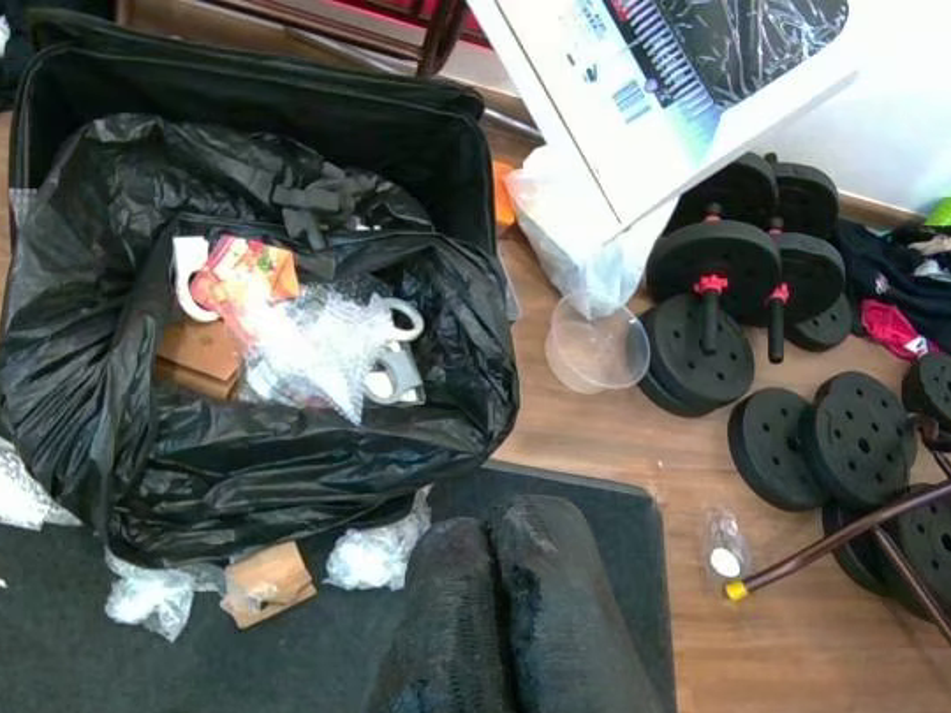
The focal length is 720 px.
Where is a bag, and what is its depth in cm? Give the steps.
Position in the image: (182, 476)
Opposite edges: (8, 282), (505, 320)
Span in pixels = √((505 - 8)² + (320 - 282)²) = 498 px
Real span ≈ 48.1 cm
Depth = focal length × real span / span in pixels = 720 × 48.1 / 498 = 69.5 cm
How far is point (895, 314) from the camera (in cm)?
142.7
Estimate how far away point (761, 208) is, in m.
1.21
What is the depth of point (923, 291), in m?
1.43
